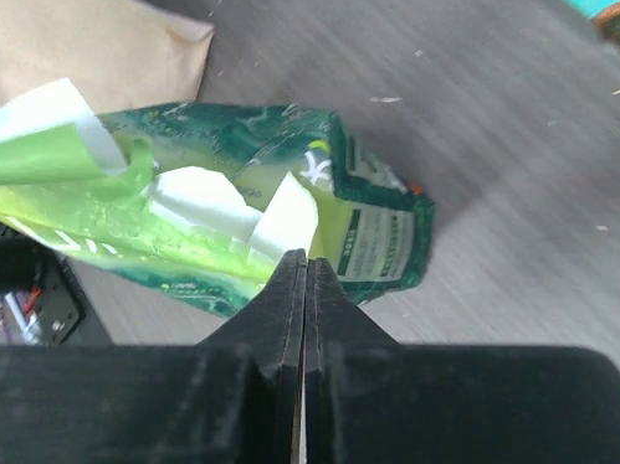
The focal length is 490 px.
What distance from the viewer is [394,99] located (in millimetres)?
347

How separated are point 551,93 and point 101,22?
0.325 metres

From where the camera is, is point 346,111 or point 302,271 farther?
point 346,111

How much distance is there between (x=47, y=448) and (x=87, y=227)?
0.175 m

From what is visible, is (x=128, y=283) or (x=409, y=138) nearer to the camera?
(x=409, y=138)

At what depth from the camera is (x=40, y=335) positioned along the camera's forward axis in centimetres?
57.2

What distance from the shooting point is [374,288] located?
0.988 ft

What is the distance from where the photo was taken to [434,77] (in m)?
0.332

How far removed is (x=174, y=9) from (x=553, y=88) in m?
0.341

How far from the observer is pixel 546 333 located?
0.308 m

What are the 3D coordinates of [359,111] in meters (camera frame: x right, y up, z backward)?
(0.037, 0.091, -0.361)

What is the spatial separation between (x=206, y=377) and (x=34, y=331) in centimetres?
64.0

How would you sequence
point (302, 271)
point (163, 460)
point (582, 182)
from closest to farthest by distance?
1. point (163, 460)
2. point (302, 271)
3. point (582, 182)

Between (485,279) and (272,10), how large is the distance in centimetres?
27.1

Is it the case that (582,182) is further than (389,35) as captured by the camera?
No

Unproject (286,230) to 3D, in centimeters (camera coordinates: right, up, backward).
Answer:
(-0.8, 0.1, -17.7)

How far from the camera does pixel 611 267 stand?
287mm

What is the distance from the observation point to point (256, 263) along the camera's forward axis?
0.177 m

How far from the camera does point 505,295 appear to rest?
1.046 ft

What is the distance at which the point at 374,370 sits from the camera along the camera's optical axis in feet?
0.112

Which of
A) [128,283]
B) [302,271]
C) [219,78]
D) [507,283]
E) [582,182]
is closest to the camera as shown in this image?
[302,271]

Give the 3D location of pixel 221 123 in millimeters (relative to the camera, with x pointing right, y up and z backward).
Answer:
(-48, 59, -262)

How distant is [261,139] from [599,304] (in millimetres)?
223
